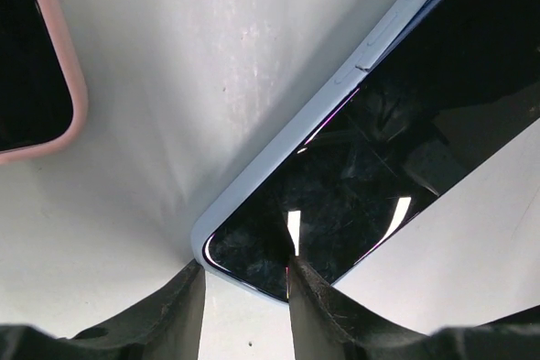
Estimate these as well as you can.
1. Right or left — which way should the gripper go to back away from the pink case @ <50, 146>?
right
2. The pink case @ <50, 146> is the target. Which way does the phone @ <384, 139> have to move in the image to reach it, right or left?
left
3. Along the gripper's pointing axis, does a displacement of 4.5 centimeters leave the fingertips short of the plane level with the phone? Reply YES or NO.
NO
